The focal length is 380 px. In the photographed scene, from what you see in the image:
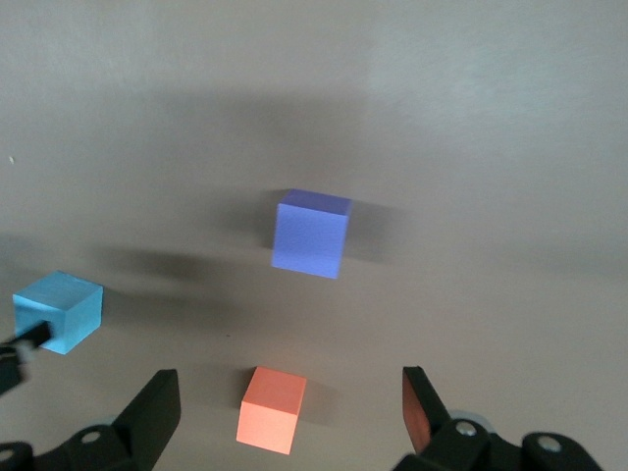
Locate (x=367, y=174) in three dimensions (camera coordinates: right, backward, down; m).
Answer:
(0.048, -0.361, -0.060)

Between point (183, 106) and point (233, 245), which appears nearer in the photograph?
point (183, 106)

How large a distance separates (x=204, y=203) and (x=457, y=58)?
0.898ft

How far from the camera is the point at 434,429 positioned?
0.11 metres

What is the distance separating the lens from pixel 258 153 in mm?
369

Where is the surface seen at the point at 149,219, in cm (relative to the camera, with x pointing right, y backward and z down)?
(-18.2, -41.2, -1.9)

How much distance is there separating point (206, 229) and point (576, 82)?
0.36 m

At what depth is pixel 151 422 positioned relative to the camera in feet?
0.41

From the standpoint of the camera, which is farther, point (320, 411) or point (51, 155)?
point (320, 411)

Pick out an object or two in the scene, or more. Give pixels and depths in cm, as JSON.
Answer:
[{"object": "purple block", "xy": [311, 234], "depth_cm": 32.5}, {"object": "blue block", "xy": [59, 311], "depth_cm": 39.2}, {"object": "orange block", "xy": [272, 410], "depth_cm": 40.5}]

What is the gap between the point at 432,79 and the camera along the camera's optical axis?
12.79 inches

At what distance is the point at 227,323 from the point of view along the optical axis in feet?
1.46

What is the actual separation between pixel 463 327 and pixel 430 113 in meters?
0.22

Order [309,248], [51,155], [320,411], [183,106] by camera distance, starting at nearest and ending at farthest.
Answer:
[309,248] → [183,106] → [51,155] → [320,411]

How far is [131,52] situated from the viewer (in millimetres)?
353

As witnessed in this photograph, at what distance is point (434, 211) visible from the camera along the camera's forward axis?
1.195 feet

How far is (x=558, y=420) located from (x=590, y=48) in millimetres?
384

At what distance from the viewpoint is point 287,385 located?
1.449ft
